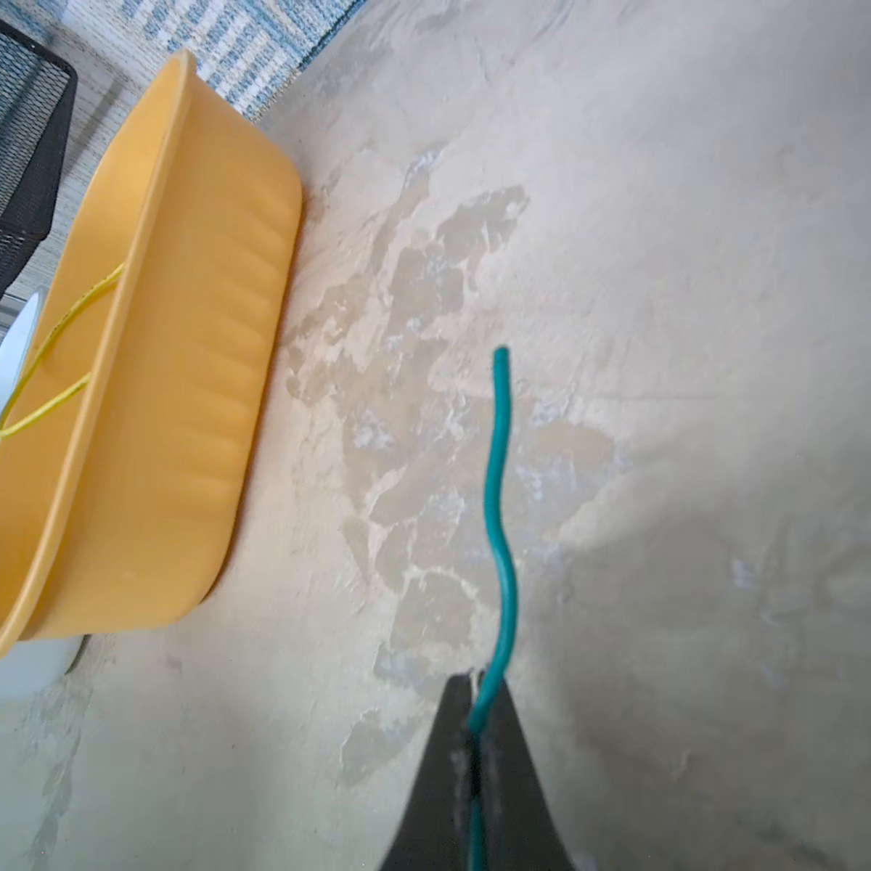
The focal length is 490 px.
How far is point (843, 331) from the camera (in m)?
0.091
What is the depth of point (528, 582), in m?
0.119
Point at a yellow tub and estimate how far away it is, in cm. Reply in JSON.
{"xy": [97, 546], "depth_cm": 16.3}
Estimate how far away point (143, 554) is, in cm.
17.6
